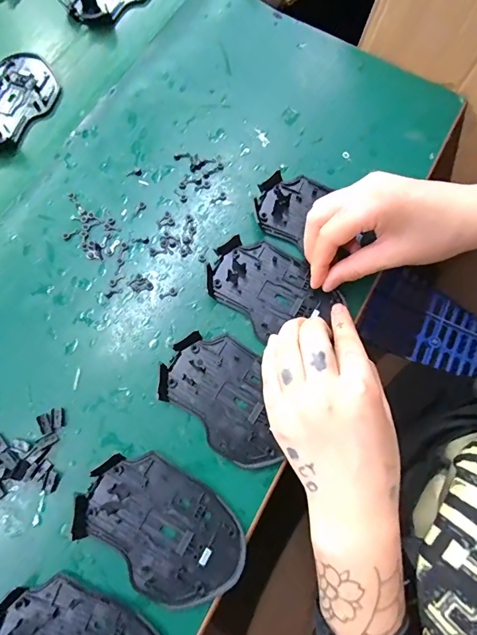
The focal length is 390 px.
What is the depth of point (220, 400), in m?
0.28
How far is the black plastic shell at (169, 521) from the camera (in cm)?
26.3
